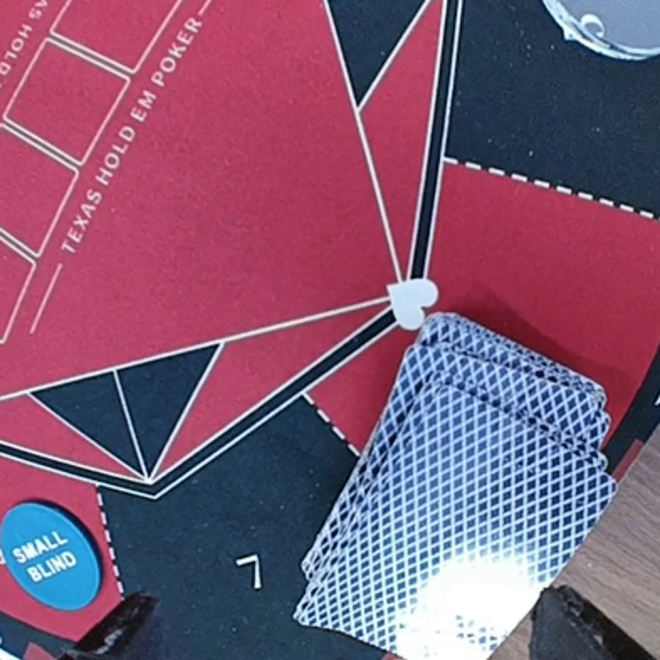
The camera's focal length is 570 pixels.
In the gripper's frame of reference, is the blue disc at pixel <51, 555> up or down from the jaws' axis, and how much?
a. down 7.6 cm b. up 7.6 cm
a
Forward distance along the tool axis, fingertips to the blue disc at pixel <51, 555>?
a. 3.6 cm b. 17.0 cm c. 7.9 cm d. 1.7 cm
c
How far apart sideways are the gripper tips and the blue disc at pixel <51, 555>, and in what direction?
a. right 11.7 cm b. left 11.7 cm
b
